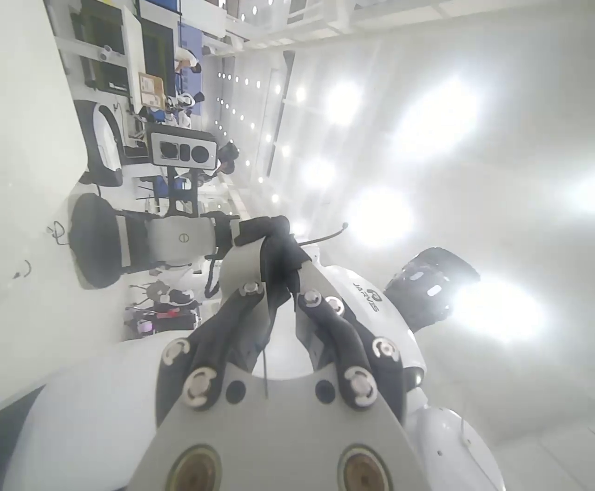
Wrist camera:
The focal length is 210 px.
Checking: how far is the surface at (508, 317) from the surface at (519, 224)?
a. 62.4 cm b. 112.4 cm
b

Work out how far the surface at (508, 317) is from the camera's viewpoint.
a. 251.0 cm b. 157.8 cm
a

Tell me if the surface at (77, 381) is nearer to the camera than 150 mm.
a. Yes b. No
b

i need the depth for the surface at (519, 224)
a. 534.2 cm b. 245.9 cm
b

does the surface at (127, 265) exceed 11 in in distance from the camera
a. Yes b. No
b

